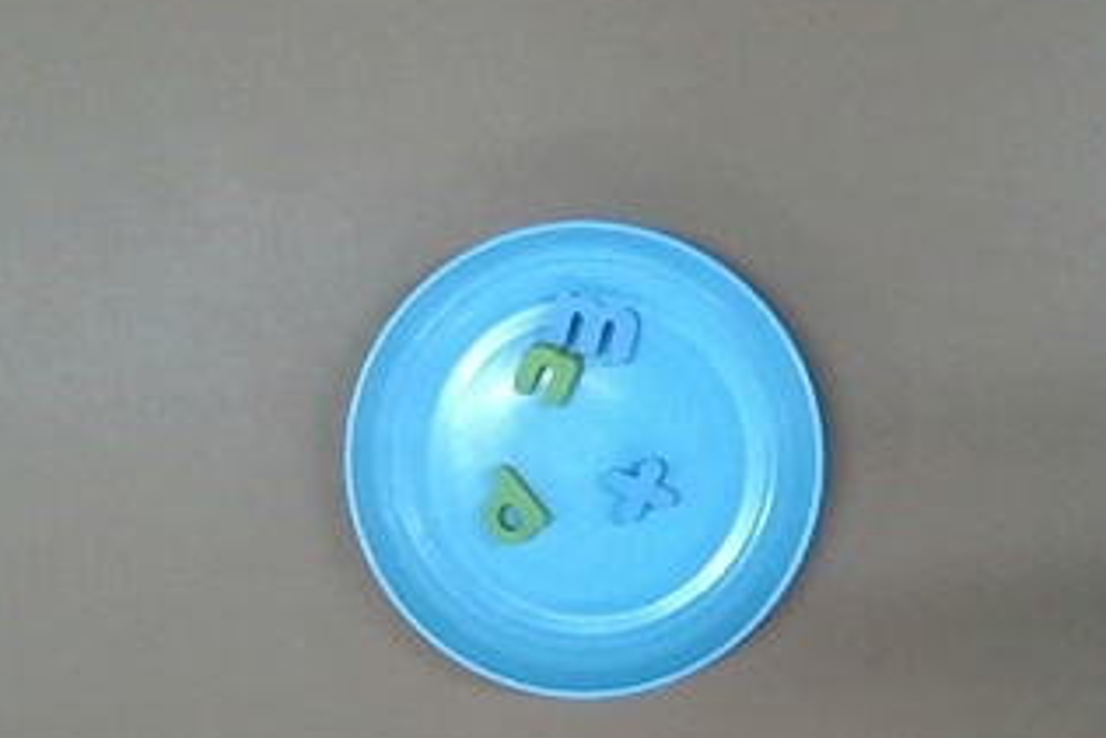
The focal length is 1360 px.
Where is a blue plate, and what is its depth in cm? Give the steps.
Location: (428, 557)
Opposite edges: (344, 459), (824, 459)
Size in the image = 824 - 344 = 480 px
Actual size ≈ 20.1 cm
Distance from the camera = focal length · actual size / size in the image = 1360 · 20.1 / 480 = 57.0 cm
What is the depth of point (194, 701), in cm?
61.2
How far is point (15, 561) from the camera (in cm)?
60.9
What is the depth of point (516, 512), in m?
0.588
